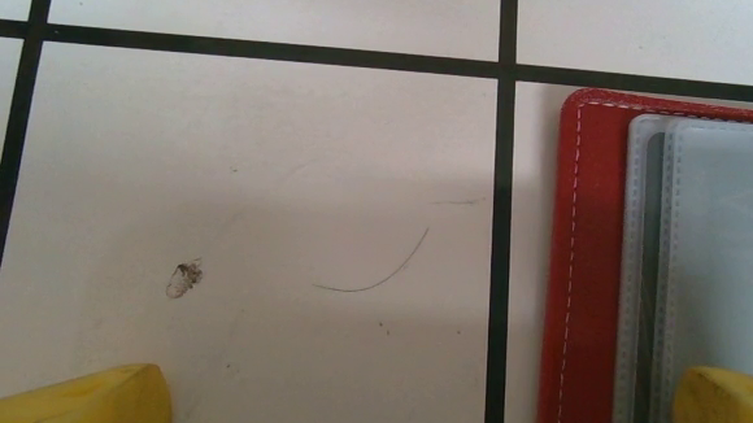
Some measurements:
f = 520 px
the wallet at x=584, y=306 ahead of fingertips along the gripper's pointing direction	1.3 cm
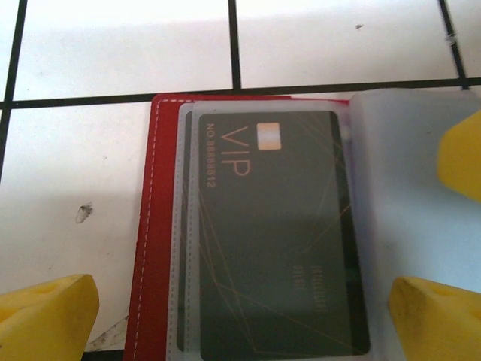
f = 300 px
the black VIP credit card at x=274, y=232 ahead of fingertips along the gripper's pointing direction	1.3 cm
